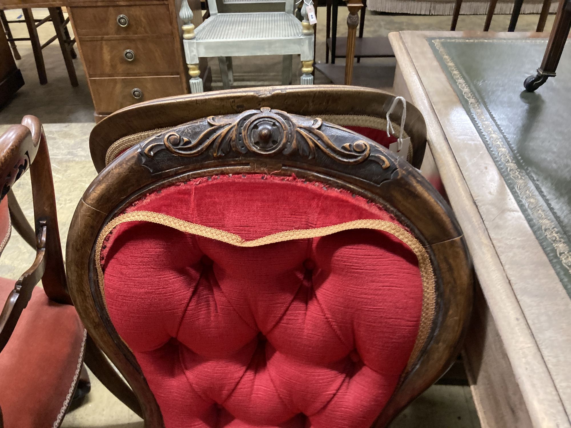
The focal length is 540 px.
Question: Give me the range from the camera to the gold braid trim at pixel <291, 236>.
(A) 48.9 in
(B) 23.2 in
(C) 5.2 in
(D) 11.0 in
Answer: B

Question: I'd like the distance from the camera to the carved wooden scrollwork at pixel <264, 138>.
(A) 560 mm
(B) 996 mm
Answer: A

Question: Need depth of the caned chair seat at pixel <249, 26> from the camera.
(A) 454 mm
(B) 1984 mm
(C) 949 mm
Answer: B

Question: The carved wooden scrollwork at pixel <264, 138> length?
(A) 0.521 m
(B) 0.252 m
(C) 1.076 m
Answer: B

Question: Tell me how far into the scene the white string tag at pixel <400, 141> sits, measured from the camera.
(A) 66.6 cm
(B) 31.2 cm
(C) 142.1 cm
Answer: A

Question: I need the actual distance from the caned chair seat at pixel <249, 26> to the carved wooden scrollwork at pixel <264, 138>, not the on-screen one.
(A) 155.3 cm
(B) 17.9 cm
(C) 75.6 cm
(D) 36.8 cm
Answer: A

